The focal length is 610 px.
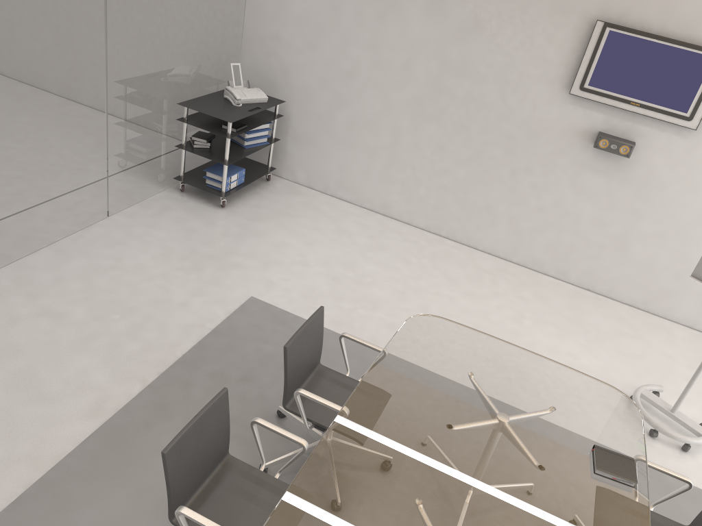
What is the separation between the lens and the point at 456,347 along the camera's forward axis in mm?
3304

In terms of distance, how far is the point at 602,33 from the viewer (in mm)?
4764

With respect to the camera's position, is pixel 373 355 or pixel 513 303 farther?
pixel 513 303

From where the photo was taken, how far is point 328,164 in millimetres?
6258

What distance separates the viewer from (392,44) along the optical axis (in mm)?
5497

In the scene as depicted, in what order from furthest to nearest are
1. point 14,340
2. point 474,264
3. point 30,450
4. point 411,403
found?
1. point 474,264
2. point 14,340
3. point 30,450
4. point 411,403

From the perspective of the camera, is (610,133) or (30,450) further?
(610,133)

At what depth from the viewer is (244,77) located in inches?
245

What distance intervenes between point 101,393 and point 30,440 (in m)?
0.45

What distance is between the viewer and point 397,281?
5178 mm

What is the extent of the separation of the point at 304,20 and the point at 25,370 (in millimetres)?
3929

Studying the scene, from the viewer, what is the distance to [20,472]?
2963 millimetres

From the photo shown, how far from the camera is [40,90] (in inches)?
159

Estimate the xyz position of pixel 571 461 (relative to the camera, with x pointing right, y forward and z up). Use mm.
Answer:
(993, 2740, -895)

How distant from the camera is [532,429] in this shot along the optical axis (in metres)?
2.87

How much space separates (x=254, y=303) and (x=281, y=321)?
28 centimetres

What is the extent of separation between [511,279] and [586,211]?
89cm

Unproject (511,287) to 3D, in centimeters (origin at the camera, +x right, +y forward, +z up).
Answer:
(145, 547, -23)

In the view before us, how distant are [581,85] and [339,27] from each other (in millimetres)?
2213

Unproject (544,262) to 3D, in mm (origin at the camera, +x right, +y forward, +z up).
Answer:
(1840, 5776, 3)

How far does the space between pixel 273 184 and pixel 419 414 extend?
4.03 m

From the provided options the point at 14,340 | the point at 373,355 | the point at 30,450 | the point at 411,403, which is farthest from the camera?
the point at 373,355

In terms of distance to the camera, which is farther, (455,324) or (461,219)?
(461,219)
